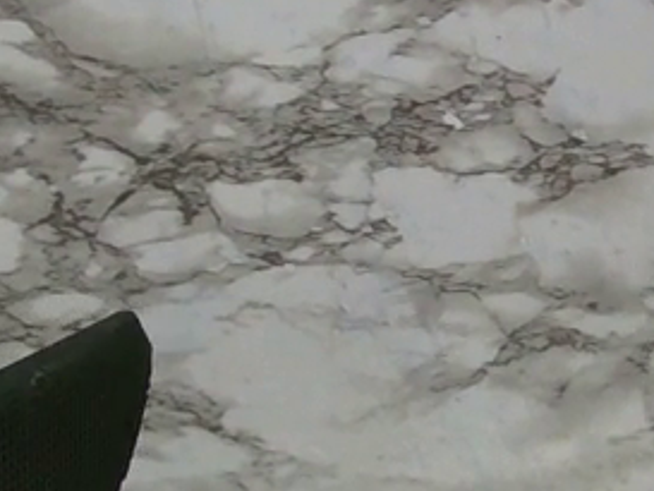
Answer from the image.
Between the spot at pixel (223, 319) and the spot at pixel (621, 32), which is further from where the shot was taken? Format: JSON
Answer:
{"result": "spot at pixel (621, 32)"}
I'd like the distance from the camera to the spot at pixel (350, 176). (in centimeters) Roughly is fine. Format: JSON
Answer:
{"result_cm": 35}
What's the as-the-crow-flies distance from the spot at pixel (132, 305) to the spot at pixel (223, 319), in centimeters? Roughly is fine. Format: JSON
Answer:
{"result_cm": 3}
